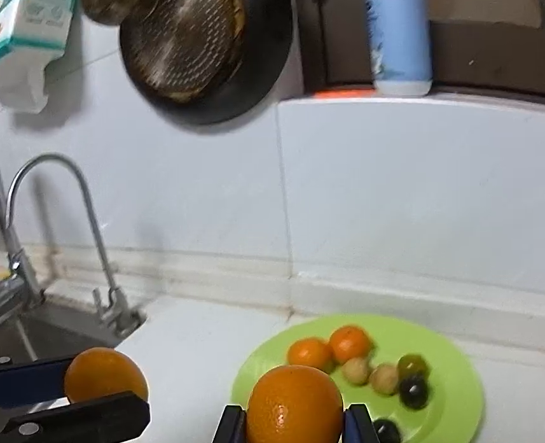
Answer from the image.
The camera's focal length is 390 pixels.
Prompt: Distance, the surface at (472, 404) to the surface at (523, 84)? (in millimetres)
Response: roughly 330 millimetres

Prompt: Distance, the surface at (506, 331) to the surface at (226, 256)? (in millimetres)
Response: roughly 350 millimetres

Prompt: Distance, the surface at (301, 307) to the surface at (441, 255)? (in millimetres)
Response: roughly 177 millimetres

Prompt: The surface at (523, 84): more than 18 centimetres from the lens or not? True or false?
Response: True.

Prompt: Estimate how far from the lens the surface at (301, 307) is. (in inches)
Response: About 18.1 inches from the camera.

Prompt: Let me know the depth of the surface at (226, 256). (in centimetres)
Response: About 50.5 centimetres.

